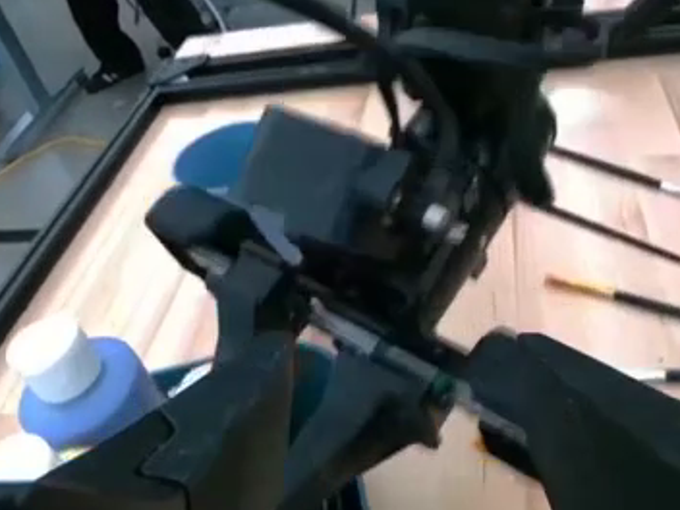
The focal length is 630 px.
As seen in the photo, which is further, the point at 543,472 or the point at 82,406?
the point at 82,406

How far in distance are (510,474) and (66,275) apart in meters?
0.40

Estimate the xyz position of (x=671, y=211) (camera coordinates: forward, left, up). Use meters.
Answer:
(0.446, -0.239, 0.031)

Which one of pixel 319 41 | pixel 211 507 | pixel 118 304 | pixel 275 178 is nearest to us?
pixel 211 507

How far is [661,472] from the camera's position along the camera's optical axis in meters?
0.06

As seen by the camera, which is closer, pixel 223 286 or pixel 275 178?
pixel 275 178

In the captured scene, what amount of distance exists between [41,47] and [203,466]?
12.304 ft

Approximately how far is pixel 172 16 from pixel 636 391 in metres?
2.50

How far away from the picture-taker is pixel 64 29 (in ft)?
11.22

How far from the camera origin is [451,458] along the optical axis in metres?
0.34

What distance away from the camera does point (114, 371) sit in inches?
9.69

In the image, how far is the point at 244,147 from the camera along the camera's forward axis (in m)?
0.45

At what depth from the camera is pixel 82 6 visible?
8.647 ft

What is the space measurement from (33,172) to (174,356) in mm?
2375

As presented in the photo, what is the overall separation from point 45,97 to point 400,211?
10.185 ft

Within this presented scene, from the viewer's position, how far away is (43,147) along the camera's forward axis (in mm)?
2640

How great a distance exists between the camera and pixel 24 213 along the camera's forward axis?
2295 mm

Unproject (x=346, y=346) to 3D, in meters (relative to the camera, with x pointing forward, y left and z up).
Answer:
(0.213, -0.002, -0.031)

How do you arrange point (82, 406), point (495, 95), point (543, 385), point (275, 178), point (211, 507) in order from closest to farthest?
point (211, 507) < point (543, 385) < point (275, 178) < point (495, 95) < point (82, 406)

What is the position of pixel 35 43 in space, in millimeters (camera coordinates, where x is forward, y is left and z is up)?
(3356, 1627, 1132)

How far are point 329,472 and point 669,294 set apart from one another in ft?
0.95

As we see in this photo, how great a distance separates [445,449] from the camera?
34.8 centimetres

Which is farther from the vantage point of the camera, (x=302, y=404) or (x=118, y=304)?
(x=118, y=304)
